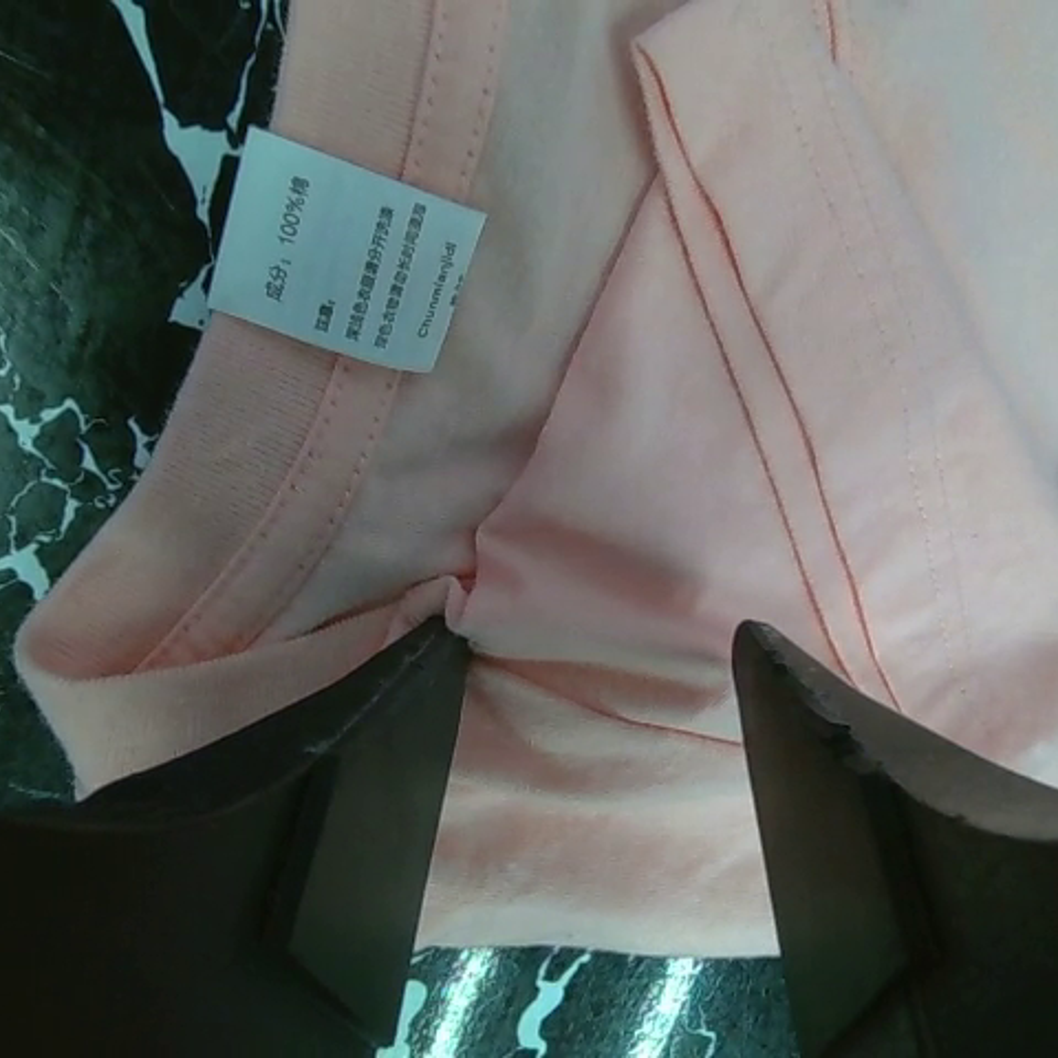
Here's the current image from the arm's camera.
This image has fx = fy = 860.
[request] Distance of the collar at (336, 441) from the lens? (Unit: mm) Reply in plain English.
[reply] The collar at (336, 441) sits 129 mm from the camera.
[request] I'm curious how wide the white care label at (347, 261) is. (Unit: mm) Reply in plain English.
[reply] Side to side, the width of the white care label at (347, 261) is about 33 mm.
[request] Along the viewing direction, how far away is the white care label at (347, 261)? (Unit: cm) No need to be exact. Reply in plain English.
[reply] The distance from the camera to the white care label at (347, 261) is 12 cm.
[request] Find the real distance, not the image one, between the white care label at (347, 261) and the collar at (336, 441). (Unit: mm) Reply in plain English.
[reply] The distance from the white care label at (347, 261) to the collar at (336, 441) is 26 mm.
